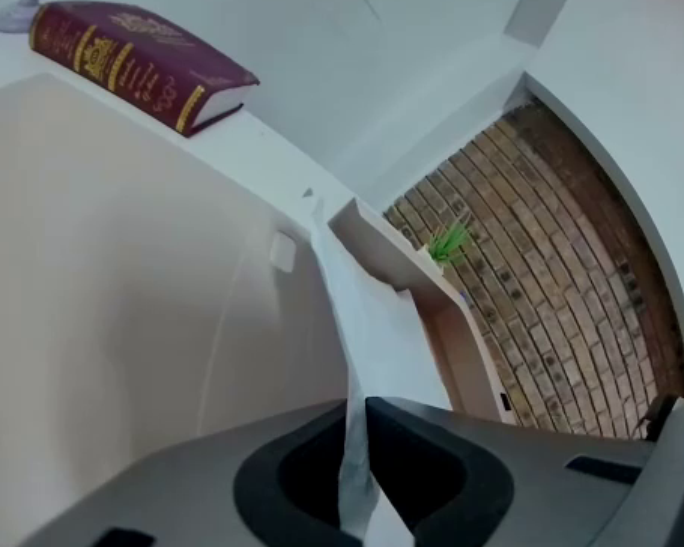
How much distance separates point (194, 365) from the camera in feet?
0.273

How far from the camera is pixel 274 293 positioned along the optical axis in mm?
138

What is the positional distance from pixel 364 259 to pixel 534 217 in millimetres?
779

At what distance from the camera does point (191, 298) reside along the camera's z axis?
0.099 meters

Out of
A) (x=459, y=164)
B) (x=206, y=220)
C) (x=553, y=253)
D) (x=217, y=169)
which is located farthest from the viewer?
(x=459, y=164)

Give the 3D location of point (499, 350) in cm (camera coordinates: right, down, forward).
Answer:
(57.8, 28.0, 69.2)

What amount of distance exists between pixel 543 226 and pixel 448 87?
0.553 metres

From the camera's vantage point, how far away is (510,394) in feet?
2.164

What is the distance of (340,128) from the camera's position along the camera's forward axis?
2.105 ft

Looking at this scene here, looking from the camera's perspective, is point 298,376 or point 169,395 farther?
point 298,376

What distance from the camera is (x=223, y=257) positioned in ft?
0.410

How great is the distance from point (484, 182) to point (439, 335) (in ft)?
2.417

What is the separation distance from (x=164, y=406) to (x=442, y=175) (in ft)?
3.145

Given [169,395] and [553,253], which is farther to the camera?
[553,253]

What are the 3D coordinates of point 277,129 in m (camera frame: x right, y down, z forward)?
(-0.179, -0.392, 0.562)

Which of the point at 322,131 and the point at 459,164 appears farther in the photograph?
the point at 459,164

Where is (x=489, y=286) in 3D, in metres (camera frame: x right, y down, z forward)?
(0.526, 0.041, 0.717)

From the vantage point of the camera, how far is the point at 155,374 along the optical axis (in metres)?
0.070

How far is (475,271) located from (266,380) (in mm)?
828

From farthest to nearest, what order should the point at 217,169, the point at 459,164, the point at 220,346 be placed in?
the point at 459,164
the point at 217,169
the point at 220,346

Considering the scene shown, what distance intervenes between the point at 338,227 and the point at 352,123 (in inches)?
24.25

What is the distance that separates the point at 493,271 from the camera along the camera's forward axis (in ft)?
2.320

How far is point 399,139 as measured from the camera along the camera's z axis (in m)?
0.679
